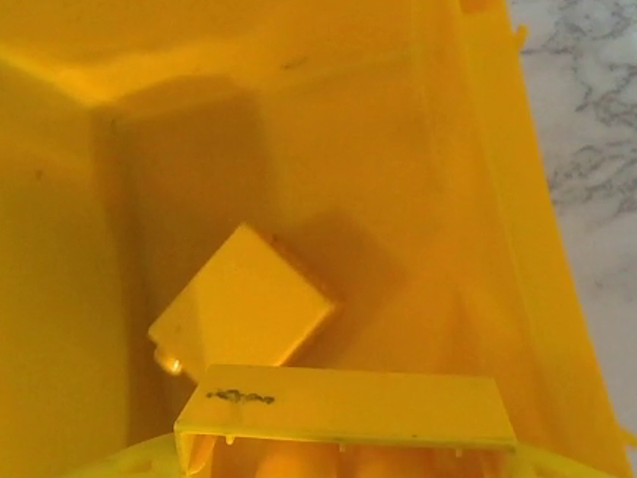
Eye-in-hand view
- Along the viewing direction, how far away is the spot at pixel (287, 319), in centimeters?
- Approximately 14.4 cm.
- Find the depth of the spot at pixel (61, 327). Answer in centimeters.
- 13.8 cm or so.
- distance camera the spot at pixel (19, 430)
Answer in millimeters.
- It's about 118 mm away.
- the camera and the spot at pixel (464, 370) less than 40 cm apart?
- Yes.
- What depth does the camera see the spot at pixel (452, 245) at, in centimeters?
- I'd say 17.0 cm.
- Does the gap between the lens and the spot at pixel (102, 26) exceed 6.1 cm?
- Yes.
